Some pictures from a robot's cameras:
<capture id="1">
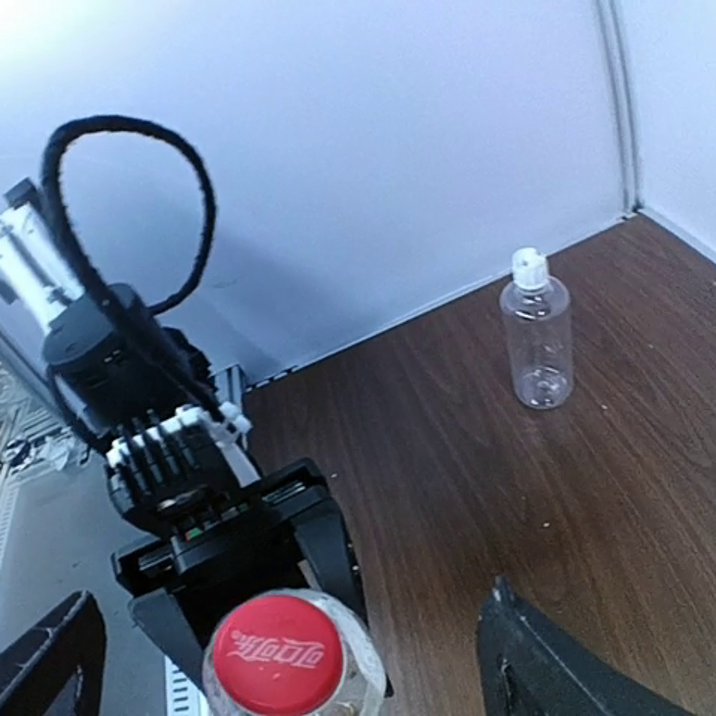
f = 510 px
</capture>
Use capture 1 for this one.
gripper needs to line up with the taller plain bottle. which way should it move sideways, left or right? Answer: right
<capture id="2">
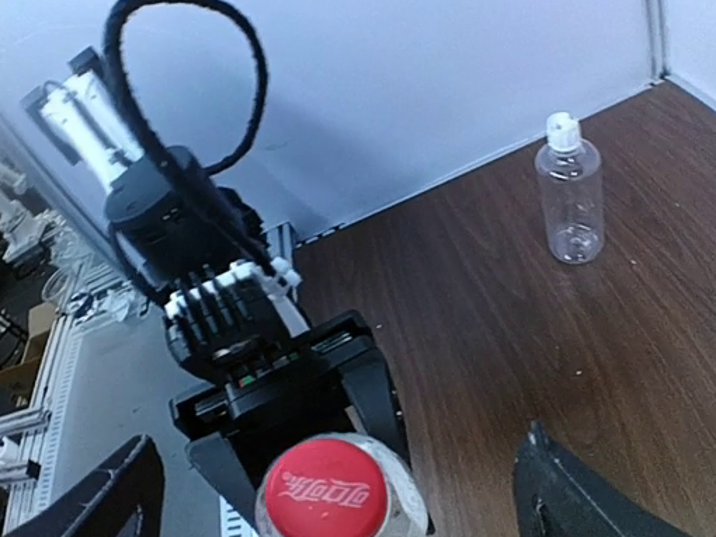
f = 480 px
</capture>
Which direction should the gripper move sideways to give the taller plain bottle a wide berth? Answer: left
